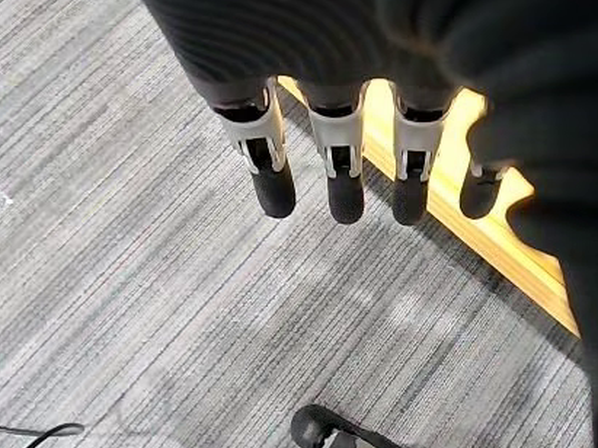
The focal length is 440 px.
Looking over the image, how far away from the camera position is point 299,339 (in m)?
0.57

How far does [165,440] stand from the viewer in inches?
21.25

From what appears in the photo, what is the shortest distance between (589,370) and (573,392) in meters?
0.58

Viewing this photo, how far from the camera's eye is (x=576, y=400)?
1.669 ft

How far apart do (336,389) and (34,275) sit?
0.42 meters

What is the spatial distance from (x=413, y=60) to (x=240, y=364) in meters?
0.54

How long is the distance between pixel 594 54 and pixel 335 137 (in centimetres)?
9.8

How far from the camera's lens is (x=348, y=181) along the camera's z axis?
0.16 metres

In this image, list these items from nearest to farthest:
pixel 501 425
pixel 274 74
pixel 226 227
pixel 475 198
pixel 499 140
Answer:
pixel 499 140 < pixel 274 74 < pixel 475 198 < pixel 501 425 < pixel 226 227

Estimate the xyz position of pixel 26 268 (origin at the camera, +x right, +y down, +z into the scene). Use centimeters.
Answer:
(-34.8, 6.2, 64.2)

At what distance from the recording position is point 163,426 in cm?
54.5

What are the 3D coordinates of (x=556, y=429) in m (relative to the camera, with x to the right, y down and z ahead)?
(0.333, 0.265, 0.500)

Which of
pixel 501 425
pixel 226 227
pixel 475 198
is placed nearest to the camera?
pixel 475 198

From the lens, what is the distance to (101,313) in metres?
0.60

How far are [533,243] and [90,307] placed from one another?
2.068 ft

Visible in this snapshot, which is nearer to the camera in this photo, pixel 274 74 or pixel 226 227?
pixel 274 74

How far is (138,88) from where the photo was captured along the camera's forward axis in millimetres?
710

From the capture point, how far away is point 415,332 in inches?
21.78

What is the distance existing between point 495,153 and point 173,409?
57.0cm

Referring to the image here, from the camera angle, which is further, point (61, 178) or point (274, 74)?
point (61, 178)

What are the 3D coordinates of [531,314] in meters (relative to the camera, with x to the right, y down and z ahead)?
(0.314, 0.120, 0.545)

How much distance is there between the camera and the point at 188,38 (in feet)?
0.28

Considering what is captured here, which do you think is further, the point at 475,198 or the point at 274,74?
the point at 475,198
